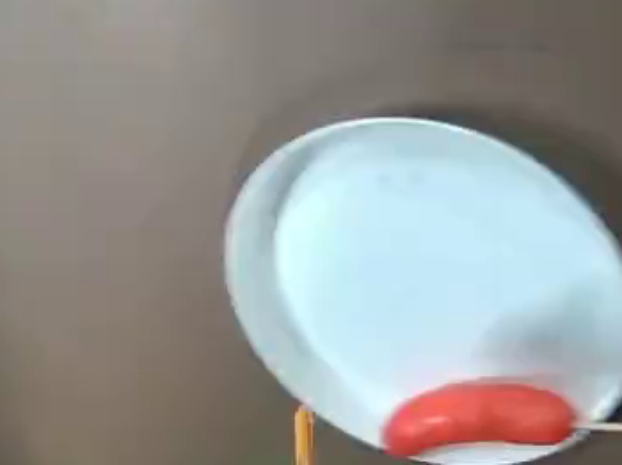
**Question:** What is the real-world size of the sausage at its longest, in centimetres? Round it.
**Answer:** 9cm

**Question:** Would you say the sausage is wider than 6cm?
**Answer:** No

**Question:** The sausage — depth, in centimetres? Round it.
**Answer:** 31cm

